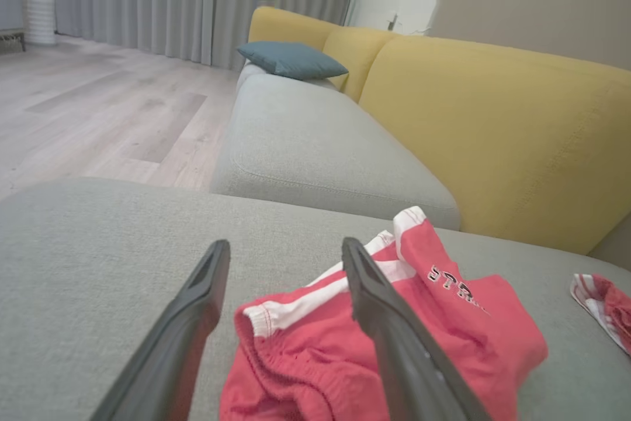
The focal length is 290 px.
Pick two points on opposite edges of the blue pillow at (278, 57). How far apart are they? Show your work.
Real size: about 64.6 cm
Opposite edges: (237, 49), (347, 71)
Size in the image = sqrt((347 - 237)^2 + (71 - 49)^2) = 112 px
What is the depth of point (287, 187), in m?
0.552
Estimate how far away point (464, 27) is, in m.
1.241
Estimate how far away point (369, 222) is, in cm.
41.8
